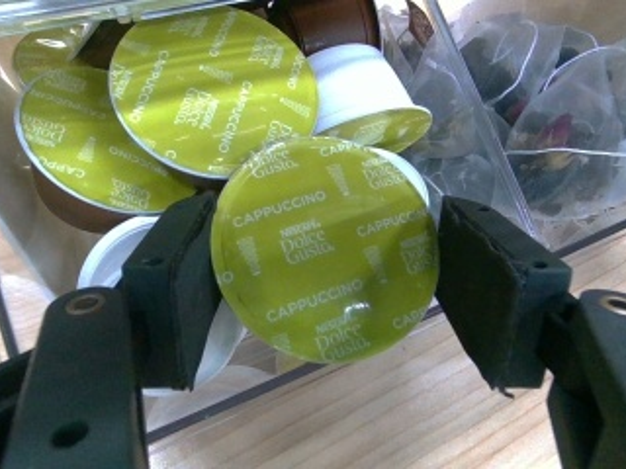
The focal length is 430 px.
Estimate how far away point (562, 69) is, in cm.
17.6
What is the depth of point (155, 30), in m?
0.109
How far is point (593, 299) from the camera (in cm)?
6.5
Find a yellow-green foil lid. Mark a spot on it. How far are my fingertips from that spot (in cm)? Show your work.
Where the fingertips would meet: pixel (320, 216), depth: about 10.8 cm
Yellow-green foil lid: pixel (325, 264), depth: about 8.7 cm
Ahead = object depth - fingertip depth = 8.7 - 10.8 = -2.1 cm
Right of the fingertips: about 0.0 cm
Down from the fingertips: about 1.1 cm
Total distance = sqrt(ahead^2 + right^2 + down^2) = sqrt((-2.1)^2 + 0.0^2 + 1.1^2) = 2.4 cm
